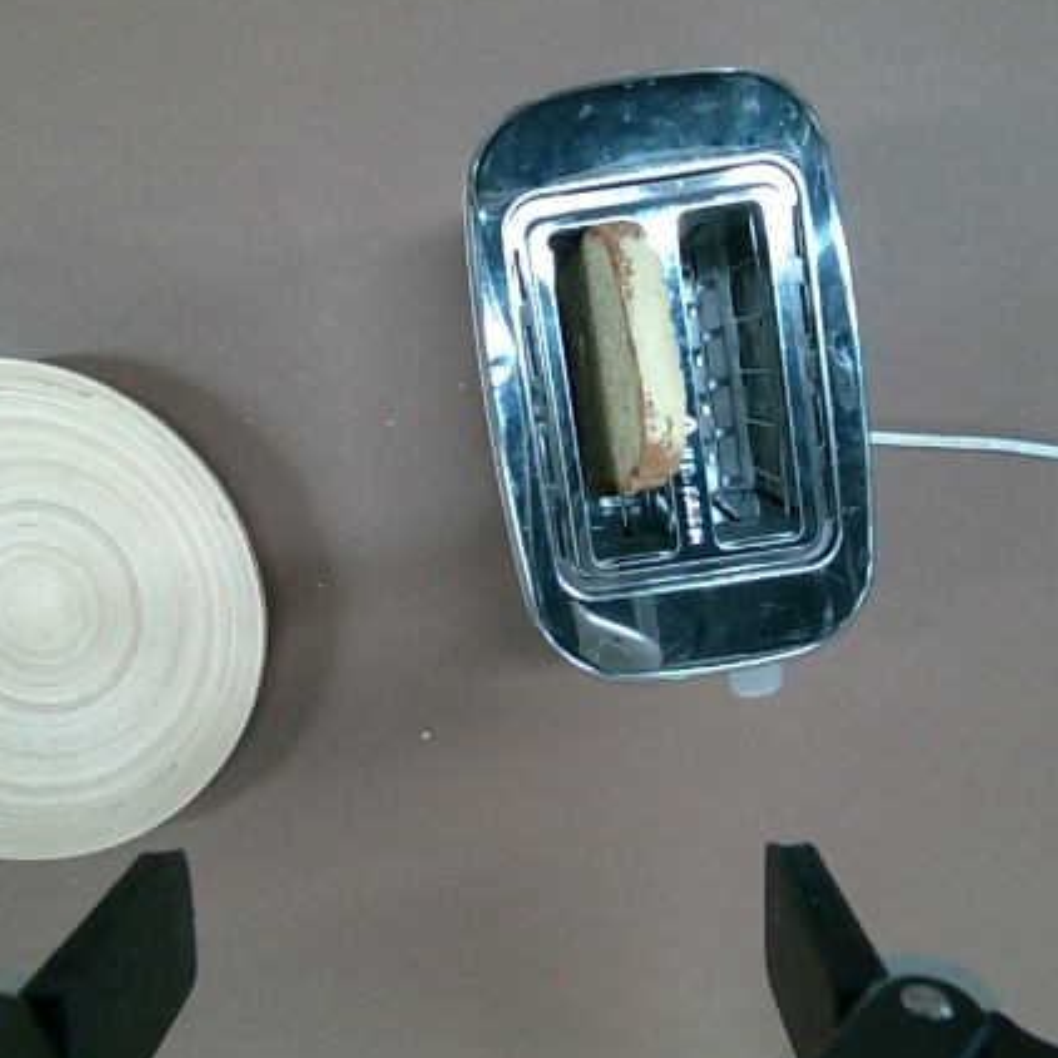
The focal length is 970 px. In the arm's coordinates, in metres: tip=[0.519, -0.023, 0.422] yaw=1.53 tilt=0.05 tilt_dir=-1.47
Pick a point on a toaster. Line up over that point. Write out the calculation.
Toaster: pixel (730, 567)
Going straight down, the gripper lands at: (543, 580)
Error right in the picture ≈ 0.079 m
Error up in the picture ≈ 0.004 m
Picture right, in the arm's axes = (cos(yaw), sin(yaw)) = (cos(1.53), sin(1.53)) = (0.041, 0.999)
Picture up, in the arm's axes = (-sin(yaw), cos(yaw)) = (-0.999, 0.041)
Move = error right · picture right + error up · picture up = 0.079 · (0.041, 0.999) + 0.004 · (-0.999, 0.041) = (-0.001, 0.079) m
Target = tip + move = (0.519, -0.023) + (-0.001, 0.079) = (0.518, 0.056) m
Distance to move = √((-0.001)² + 0.079²) = 0.079 m
Lined up to begin with (within 0.02 m)? 0.079 ≥ 0.02, so no
